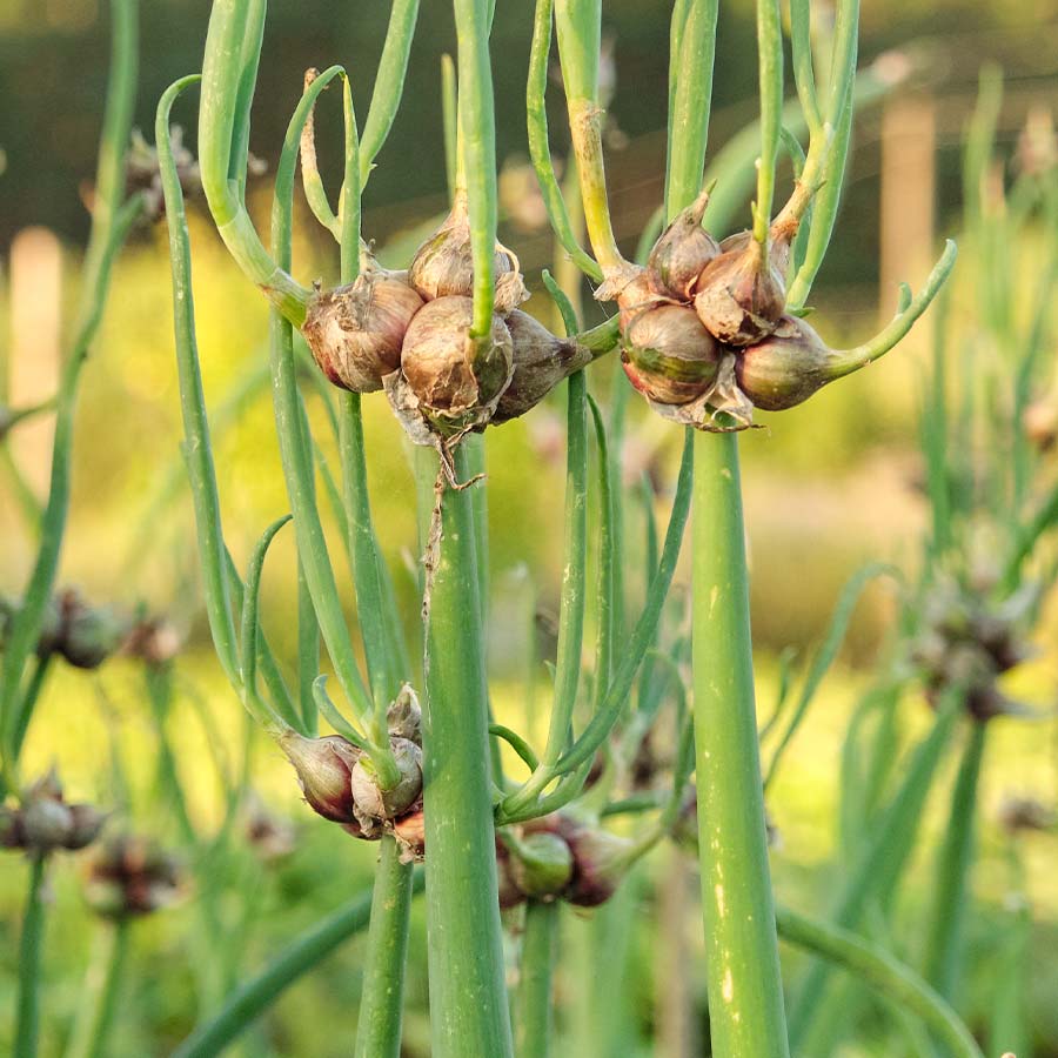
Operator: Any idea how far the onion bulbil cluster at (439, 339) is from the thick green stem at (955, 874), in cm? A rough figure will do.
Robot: 54 centimetres
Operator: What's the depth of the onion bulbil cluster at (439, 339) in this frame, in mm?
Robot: 406 millimetres
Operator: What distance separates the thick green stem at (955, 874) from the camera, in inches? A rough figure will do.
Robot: 35 inches
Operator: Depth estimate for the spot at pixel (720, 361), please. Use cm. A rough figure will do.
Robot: 42 centimetres
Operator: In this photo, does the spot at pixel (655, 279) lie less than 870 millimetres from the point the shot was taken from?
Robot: Yes
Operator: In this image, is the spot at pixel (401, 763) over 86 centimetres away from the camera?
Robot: No
